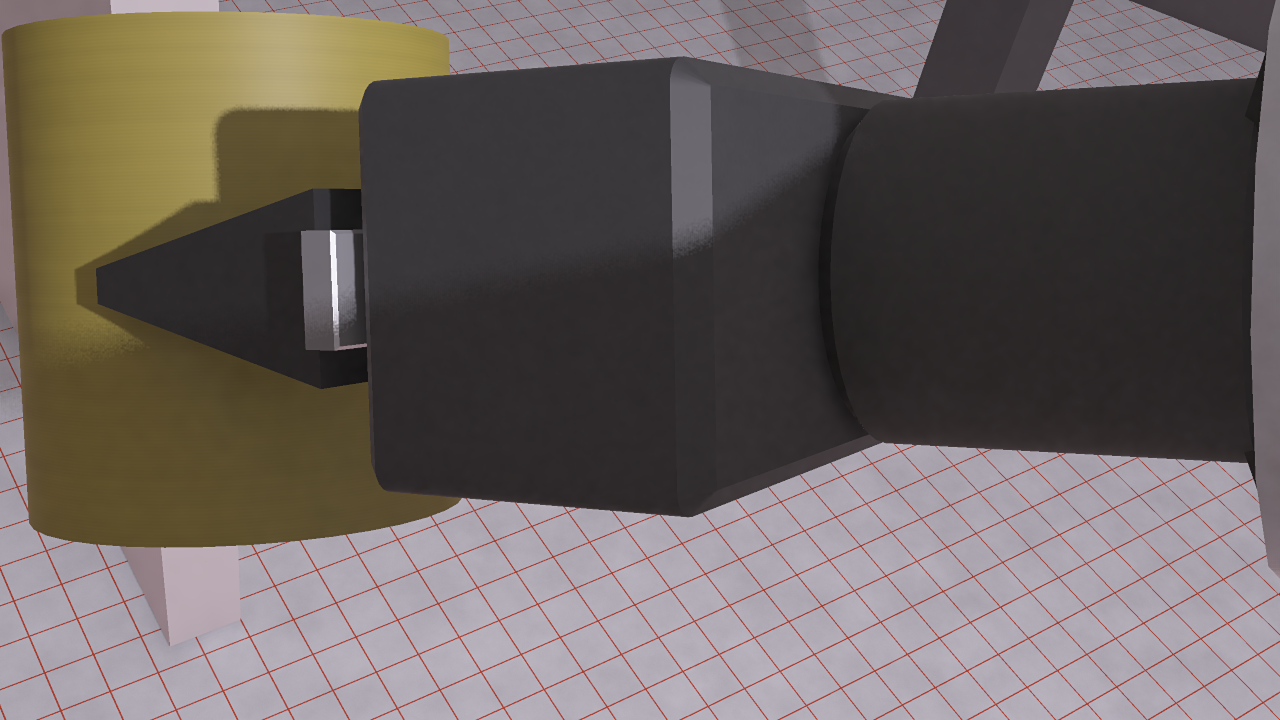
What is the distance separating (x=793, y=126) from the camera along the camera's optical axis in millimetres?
203

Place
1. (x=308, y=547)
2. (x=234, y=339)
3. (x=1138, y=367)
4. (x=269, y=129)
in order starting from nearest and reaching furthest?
(x=1138, y=367)
(x=234, y=339)
(x=269, y=129)
(x=308, y=547)

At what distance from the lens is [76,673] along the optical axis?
4.661 feet

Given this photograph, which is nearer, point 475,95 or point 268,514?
point 475,95

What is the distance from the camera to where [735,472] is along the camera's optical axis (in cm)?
19.0

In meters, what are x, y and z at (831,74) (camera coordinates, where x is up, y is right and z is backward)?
(0.440, 0.295, -2.351)

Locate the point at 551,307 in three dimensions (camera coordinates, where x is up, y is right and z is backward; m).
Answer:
(0.007, -0.011, -0.191)

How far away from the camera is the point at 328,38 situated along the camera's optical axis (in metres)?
0.248

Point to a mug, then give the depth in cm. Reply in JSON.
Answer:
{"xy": [141, 178], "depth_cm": 24.2}

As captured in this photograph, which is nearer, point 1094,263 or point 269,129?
point 1094,263

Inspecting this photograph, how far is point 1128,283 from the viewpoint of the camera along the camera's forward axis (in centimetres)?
18.9

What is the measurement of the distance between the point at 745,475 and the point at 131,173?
11.5cm

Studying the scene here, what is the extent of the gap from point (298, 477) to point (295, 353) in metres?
0.042

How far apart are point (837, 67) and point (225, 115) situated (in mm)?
2199

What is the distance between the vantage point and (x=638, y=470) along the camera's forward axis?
18.7 cm

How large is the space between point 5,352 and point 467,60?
2.692 feet

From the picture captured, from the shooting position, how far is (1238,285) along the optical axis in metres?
0.183

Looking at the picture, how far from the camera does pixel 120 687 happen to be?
1418mm
